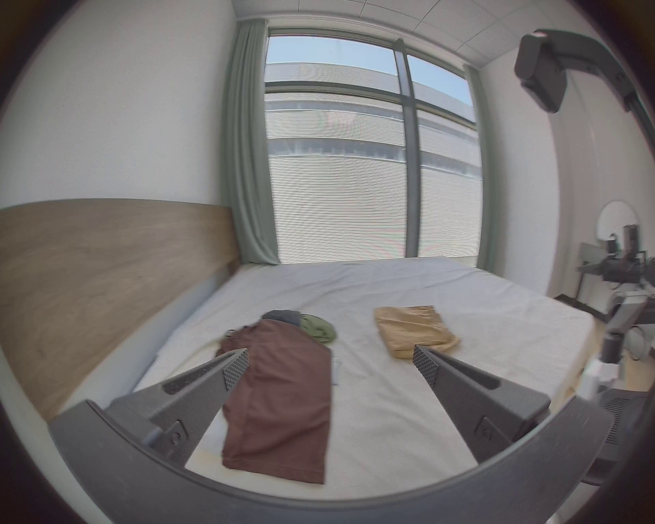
I need the depth offset of the surface at [450, 143] relative to the surface at [284, 324], please.
=> 3.2 feet
I'd like the distance from the camera to the surface at [293, 212].
=> 4.8 feet
Determine whether the surface at [255, 202] or the surface at [393, 123] is closer to the camera.
=> the surface at [255, 202]
Which has more distance from the camera: the surface at [437, 180] or the surface at [255, 336]?
=> the surface at [437, 180]
Now find how far the surface at [255, 336] is from the surface at [450, 143].
=> 8.0 feet
So how far is the surface at [293, 212] from the surface at [437, 180]?
=> 4.9 feet
Distance of the surface at [255, 202] relative to the surface at [284, 324]?
=> 3.5 feet
